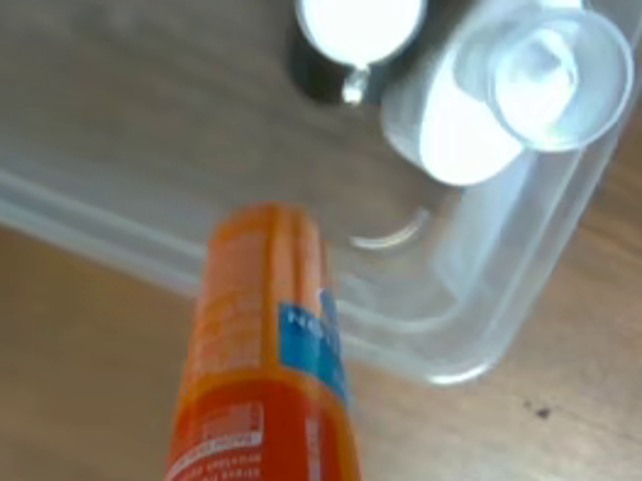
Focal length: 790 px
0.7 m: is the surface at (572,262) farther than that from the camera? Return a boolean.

False

